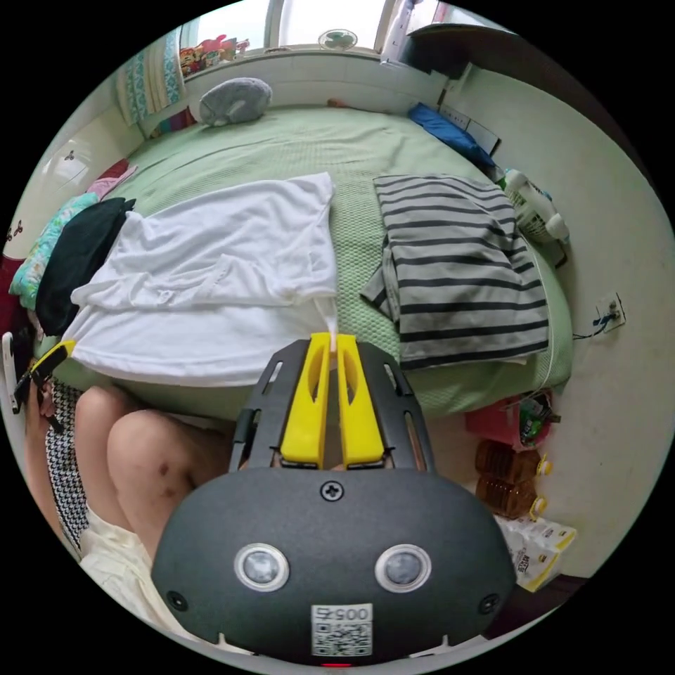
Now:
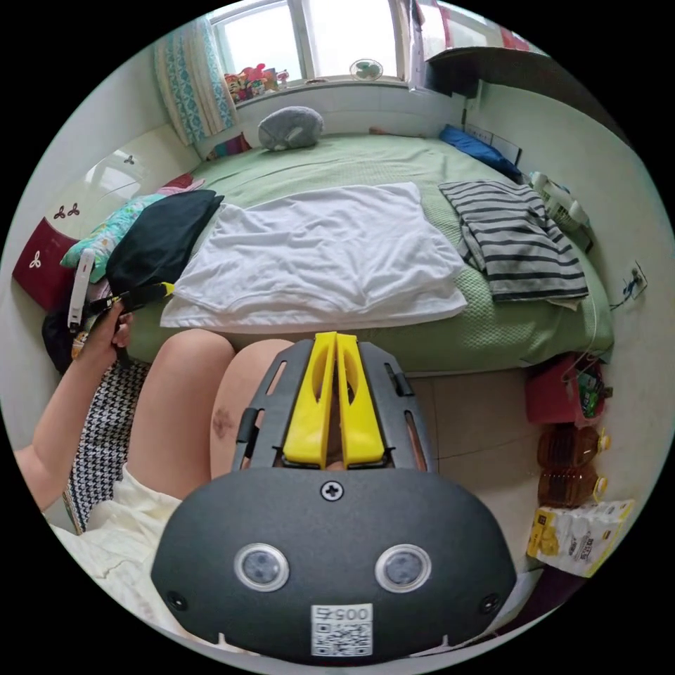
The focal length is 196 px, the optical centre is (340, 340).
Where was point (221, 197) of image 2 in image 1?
[132, 202]
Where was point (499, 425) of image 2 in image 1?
[433, 435]
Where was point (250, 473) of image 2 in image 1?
on the gripper
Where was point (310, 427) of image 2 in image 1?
moved
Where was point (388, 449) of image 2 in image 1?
on the gripper
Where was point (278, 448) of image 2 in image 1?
on the gripper
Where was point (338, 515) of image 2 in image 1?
on the gripper
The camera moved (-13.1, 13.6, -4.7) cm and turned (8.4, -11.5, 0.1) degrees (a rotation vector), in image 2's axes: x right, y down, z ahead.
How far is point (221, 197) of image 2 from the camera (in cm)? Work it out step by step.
Match in image 1: (132, 202)
Lens distortion: too large to triangulate
Depth ≈ 49.7 cm
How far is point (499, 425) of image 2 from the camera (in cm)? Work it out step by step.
Match in image 1: (433, 435)
Lens distortion: too large to triangulate
Depth ≈ 57.9 cm
